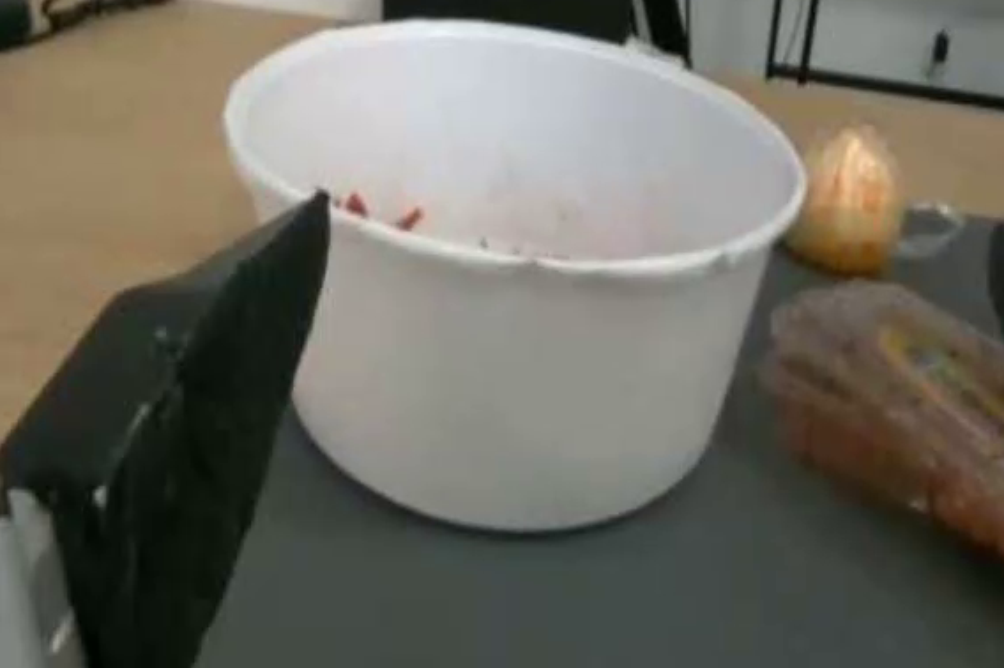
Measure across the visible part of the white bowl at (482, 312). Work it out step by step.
Actual size ≈ 22.1 cm
Edges: (443, 521), (536, 29)
Size in the image = √((536 - 443)² + (521 - 29)²) = 501 px
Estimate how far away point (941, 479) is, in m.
0.319
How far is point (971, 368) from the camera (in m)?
0.355
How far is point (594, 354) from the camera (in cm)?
27.5
